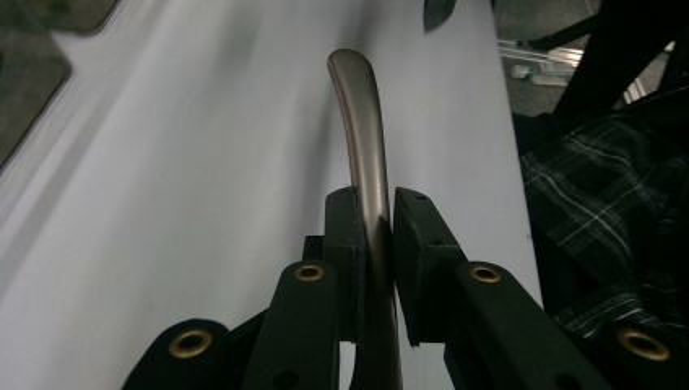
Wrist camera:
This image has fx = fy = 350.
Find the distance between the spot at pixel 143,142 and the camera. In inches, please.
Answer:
Roughly 7.3 inches.
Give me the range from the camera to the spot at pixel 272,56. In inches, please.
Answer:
Roughly 8.8 inches.
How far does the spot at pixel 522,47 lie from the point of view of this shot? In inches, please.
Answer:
Roughly 44.4 inches.
